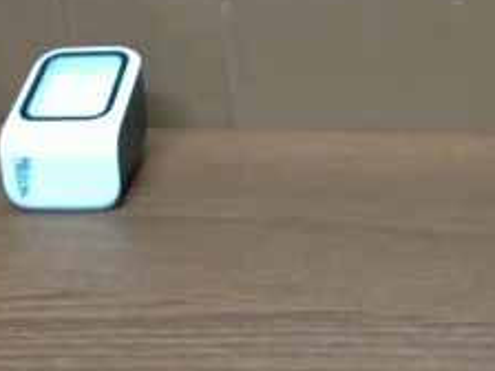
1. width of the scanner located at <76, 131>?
109 millimeters
